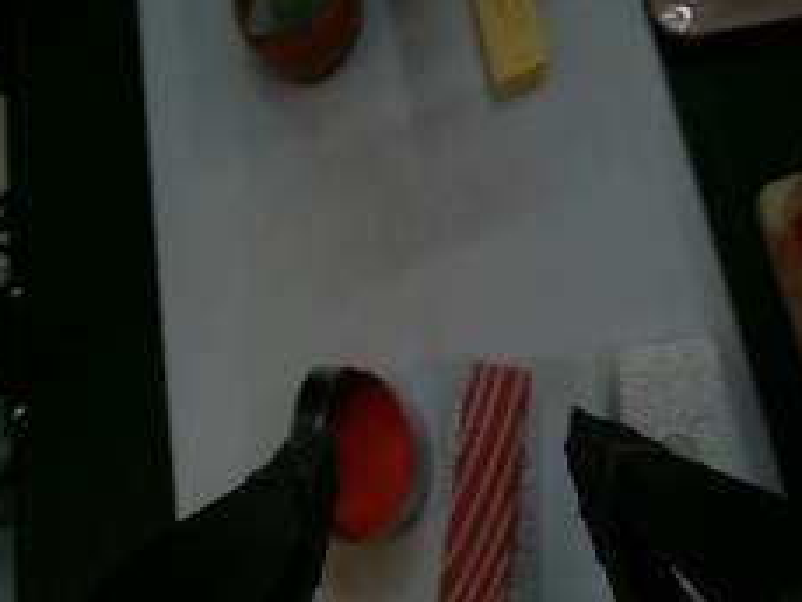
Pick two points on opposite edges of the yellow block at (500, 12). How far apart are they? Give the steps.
Actual span ≈ 2.8 cm
Edge pixels: (474, 19), (535, 5)
Span in pixels = √((535 - 474)² + (19 - 5)²) = 63 px
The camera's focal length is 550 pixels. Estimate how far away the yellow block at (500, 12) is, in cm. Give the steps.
Depth = focal length × actual span / span in pixels = 550 × 2.8 / 63 = 24.4 cm
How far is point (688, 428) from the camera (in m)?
0.195
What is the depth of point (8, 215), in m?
0.328
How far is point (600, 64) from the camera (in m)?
0.244
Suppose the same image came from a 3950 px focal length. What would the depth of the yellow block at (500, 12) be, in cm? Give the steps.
Depth = focal length × actual span / span in pixels = 3950 × 2.8 / 63 = 175.6 cm
